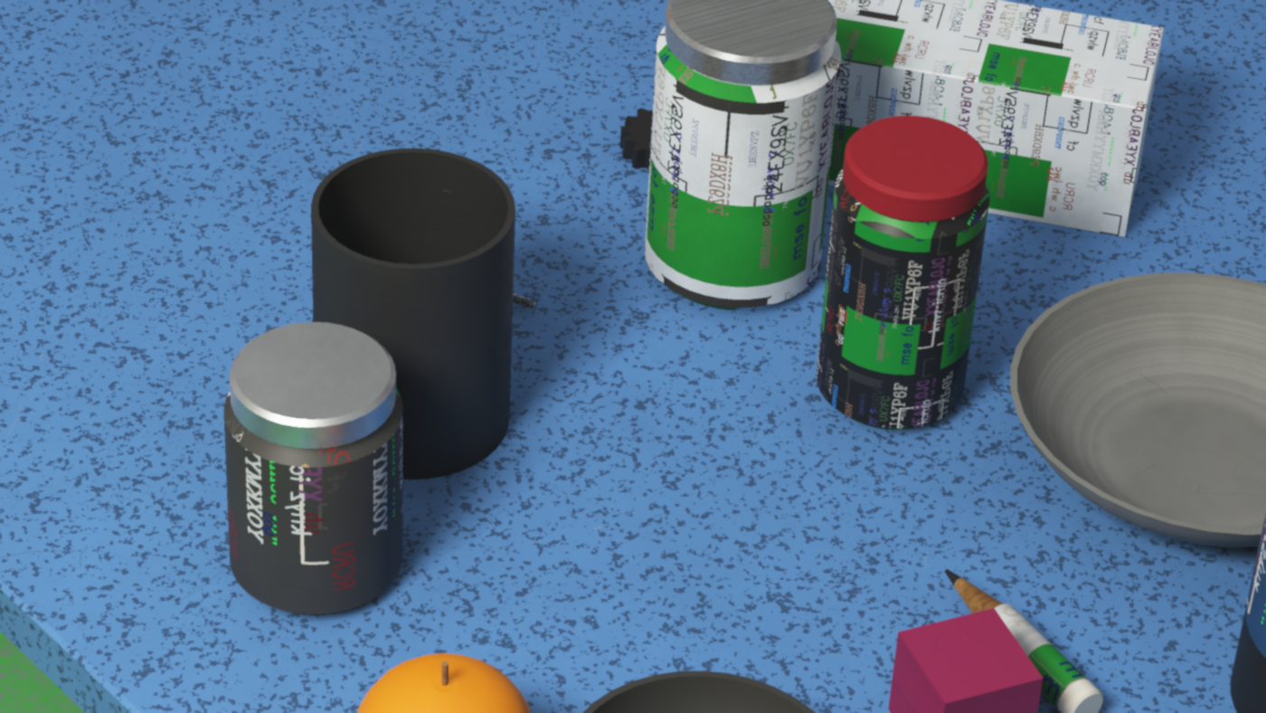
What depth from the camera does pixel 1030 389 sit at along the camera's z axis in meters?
1.460

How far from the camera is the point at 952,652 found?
1.306m

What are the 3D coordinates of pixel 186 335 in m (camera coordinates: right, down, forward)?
(-0.199, -0.009, 1.506)

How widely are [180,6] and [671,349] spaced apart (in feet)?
1.190

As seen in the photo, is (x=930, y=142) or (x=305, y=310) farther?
(x=305, y=310)

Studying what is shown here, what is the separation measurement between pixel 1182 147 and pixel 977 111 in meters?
0.138

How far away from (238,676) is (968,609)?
299 mm

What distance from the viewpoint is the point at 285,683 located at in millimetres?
1336

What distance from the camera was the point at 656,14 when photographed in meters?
1.728

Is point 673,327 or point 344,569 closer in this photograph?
point 344,569

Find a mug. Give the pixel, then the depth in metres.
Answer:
[427,303], 1.377 metres

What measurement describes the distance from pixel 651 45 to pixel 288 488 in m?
0.462

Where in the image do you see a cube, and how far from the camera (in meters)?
[963, 669], 1.299 meters

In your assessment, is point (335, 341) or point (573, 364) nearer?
point (335, 341)

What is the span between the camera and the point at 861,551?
4.635ft

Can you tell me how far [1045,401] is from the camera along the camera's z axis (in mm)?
1466

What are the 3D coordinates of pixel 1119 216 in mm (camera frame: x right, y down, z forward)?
(228, -66, 1588)

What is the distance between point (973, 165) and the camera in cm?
141.2

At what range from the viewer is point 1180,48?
5.660 feet
